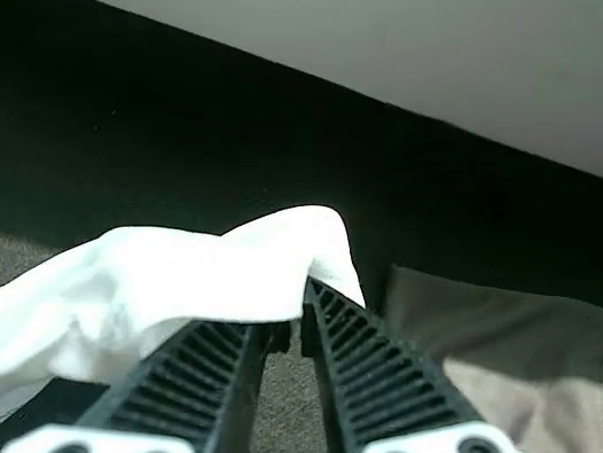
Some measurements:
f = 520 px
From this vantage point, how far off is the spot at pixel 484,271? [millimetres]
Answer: Around 420 millimetres.
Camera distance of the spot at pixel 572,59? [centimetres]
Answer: I'd estimate 35.2 centimetres.
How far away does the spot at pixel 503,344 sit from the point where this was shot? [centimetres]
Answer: I'd say 39.9 centimetres.
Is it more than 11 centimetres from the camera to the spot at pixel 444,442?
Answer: no
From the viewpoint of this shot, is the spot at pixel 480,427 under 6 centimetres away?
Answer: no
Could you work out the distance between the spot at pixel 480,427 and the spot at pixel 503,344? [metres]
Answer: I'd say 0.347 metres.
